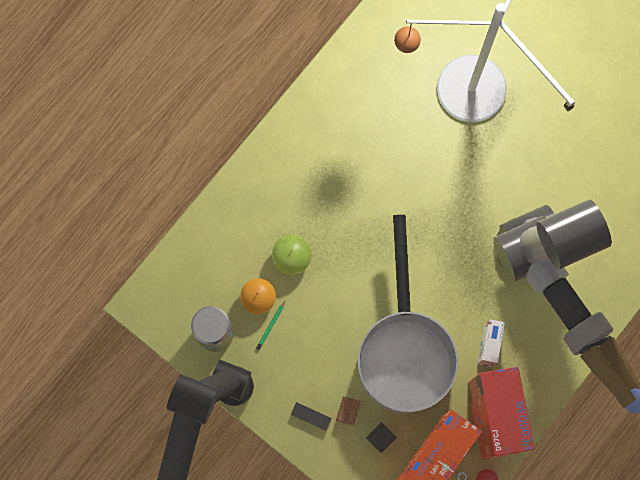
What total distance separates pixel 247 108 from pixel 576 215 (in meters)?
1.416

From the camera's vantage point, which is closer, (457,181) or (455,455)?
(455,455)

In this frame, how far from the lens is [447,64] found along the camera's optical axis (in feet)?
8.752

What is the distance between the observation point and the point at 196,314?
8.120 ft

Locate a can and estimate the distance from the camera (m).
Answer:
[212, 328], 2.470 m

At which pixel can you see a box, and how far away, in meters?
[491,343], 2.508 meters

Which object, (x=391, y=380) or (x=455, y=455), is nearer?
(x=455, y=455)

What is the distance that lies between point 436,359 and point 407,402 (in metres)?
0.091

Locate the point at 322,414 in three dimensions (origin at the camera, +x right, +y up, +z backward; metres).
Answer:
(0.004, -0.303, -2.552)

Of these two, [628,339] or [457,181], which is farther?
[628,339]

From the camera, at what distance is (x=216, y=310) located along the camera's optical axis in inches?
97.46

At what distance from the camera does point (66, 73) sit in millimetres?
3480

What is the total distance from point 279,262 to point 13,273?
1.051 metres

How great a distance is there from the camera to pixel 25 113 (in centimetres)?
346.2

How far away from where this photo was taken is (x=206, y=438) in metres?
3.326

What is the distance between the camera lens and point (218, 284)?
102.63 inches

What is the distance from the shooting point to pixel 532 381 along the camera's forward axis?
2576mm

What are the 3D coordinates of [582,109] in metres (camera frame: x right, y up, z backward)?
(0.476, 0.237, -2.665)

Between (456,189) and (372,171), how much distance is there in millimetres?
154
